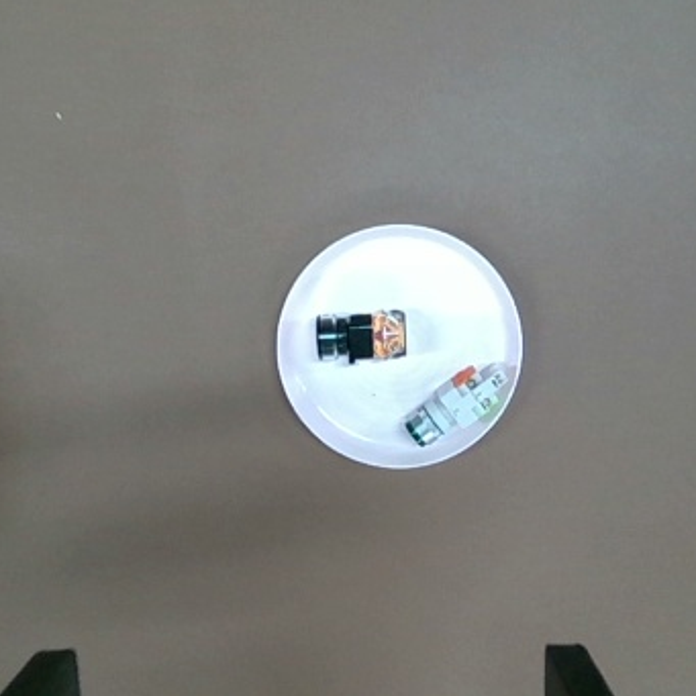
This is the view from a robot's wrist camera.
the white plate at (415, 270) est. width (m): 0.184
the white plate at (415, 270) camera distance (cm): 60.1
